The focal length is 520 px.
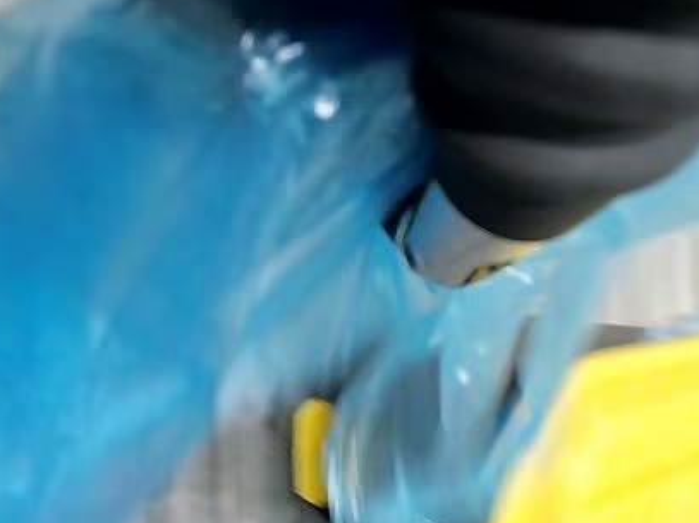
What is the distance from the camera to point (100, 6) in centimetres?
8.1

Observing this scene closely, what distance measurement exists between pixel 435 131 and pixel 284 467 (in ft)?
2.137

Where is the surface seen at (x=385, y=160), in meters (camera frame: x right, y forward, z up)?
(0.007, 0.100, 0.020)

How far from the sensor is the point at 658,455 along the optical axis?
0.287 metres

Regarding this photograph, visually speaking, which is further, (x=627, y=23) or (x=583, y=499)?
(x=583, y=499)

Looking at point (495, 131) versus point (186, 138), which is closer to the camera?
point (495, 131)

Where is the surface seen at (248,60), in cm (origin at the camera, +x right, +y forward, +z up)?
(-1.6, 8.2, 3.2)

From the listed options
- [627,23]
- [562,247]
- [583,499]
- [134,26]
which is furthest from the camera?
[583,499]

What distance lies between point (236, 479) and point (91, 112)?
0.613m

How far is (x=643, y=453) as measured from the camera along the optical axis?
281 mm

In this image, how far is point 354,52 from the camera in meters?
0.083

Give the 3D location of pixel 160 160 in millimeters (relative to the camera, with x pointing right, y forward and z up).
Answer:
(-35, 97, 19)

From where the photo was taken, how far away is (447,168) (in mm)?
69

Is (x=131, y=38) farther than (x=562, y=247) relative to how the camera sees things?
No

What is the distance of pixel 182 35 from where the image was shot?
0.081 metres

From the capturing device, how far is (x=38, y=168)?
0.333 feet

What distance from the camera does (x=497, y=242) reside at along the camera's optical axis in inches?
3.11

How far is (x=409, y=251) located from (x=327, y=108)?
3.4 cm

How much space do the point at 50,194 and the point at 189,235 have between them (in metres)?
0.028

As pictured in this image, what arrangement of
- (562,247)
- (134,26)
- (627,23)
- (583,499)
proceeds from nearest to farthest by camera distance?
(627,23), (134,26), (562,247), (583,499)

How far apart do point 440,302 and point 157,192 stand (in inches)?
3.88

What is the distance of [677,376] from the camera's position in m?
0.310

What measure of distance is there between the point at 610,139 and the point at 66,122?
89 mm
